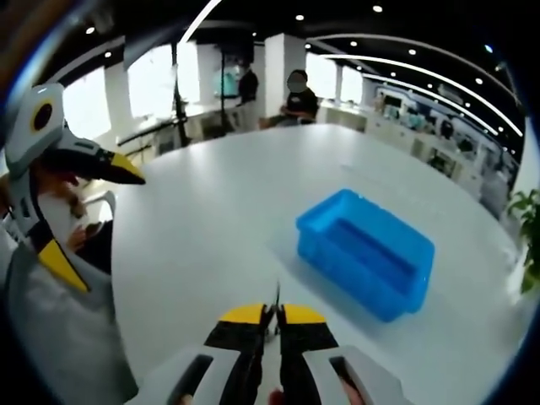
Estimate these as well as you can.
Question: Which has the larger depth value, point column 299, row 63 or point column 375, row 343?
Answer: Point column 299, row 63

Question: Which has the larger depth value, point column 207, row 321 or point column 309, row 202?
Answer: Point column 309, row 202

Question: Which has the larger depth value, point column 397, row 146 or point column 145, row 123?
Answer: Point column 397, row 146

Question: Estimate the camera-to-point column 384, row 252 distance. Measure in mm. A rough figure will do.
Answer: Around 230mm

